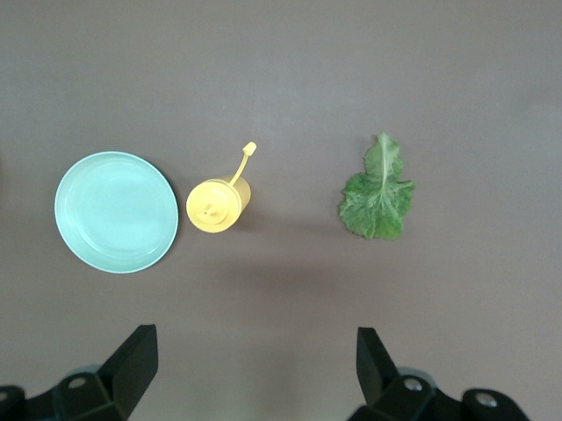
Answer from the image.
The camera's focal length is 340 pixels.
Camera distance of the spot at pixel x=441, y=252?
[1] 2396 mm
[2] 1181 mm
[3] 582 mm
[3] 582 mm
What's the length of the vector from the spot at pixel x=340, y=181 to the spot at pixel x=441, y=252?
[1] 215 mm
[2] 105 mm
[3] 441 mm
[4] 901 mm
[1] 215 mm
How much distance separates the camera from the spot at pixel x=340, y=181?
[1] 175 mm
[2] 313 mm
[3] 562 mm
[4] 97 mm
[3] 562 mm
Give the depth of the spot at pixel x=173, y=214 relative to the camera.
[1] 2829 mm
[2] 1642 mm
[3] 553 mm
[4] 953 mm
[3] 553 mm
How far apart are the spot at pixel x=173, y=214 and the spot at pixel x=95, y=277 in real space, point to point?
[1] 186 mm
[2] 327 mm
[1] 186 mm
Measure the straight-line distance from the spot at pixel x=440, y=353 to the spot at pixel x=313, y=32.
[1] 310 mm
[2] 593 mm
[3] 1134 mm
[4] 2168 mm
[2] 593 mm
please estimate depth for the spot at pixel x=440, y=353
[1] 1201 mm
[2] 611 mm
[2] 611 mm
